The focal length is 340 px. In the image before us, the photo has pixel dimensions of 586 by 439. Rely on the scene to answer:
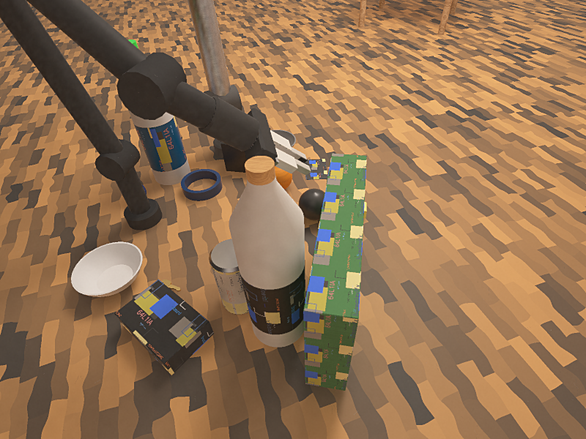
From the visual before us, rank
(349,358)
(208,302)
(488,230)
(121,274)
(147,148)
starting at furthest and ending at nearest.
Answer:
(147,148), (488,230), (121,274), (208,302), (349,358)

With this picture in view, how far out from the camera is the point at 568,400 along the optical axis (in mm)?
464

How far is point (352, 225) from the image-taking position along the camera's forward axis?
44.2 centimetres

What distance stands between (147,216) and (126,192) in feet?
0.212

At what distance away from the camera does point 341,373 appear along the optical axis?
1.457 ft

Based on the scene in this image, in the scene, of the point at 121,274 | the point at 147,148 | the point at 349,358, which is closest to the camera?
the point at 349,358

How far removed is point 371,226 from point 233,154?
37.2 cm

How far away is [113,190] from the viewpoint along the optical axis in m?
0.831

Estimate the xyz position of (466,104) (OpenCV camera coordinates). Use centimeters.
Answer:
(54.7, -36.4, 108.5)

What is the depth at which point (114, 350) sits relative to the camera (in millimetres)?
537

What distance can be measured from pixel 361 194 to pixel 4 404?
585 mm

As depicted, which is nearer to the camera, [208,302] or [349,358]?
[349,358]

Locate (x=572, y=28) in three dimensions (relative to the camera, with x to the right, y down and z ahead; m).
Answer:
(1.281, -0.875, 1.577)

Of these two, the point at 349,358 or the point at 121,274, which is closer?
the point at 349,358

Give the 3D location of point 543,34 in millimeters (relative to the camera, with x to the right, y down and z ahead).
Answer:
(1118, -824, 1533)

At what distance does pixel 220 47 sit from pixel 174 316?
1.903ft

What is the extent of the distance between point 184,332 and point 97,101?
103.9cm

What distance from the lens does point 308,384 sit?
49.0cm

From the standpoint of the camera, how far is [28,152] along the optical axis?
3.184 ft

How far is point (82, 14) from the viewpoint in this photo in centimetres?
37.8

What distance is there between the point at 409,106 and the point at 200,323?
0.921 m

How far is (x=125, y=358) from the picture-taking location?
52.8 cm
